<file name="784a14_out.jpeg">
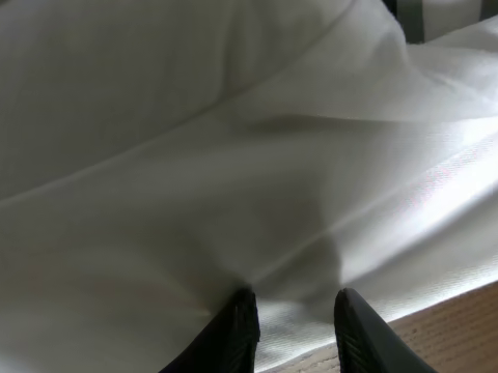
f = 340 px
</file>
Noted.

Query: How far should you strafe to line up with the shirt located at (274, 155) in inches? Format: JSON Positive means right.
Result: {"right_in": -0.2}
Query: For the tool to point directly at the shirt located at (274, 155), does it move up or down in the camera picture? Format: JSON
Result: {"answer": "up"}
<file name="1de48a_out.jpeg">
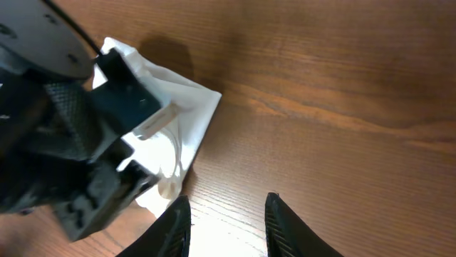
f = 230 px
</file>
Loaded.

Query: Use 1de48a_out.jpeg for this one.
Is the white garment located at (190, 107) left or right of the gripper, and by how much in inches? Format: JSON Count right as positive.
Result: {"right_in": -2.2}
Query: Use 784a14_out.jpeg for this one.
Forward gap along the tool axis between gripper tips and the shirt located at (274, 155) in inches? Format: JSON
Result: {"answer_in": 0.4}
